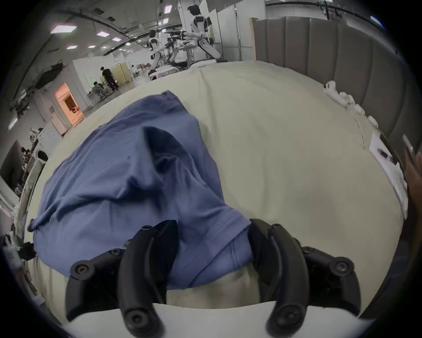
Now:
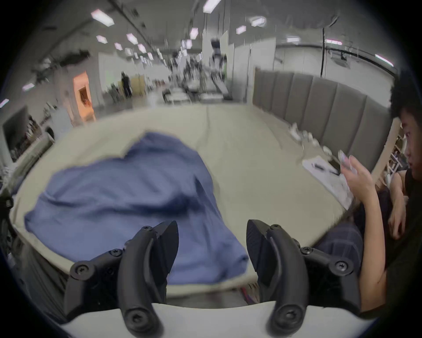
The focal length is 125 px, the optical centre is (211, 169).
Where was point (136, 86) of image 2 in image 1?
[120, 76]
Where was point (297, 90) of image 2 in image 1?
[320, 39]
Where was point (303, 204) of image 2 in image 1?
out of view
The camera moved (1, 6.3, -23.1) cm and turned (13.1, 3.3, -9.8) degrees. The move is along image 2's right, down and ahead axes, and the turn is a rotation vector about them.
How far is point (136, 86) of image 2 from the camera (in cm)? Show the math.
Same point in image 1: (120, 76)
Lens distortion: too large to triangulate
Estimated depth ≈ 531.4 cm
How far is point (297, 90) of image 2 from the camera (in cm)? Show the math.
Same point in image 1: (320, 39)
Lens distortion: too large to triangulate
Estimated depth ≈ 53.5 cm
